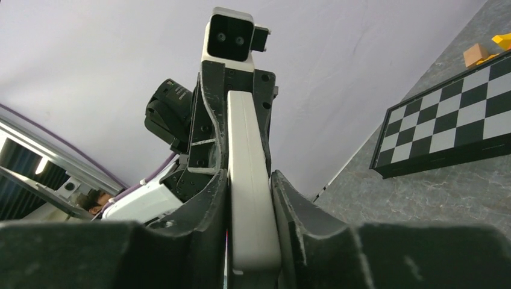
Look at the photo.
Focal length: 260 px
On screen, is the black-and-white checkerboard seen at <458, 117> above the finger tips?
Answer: Yes.
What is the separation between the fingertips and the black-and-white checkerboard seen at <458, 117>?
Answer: The gap from the gripper tips to the black-and-white checkerboard seen at <458, 117> is around 38.2 cm.
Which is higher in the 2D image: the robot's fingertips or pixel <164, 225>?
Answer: The robot's fingertips are higher in the 2D image.
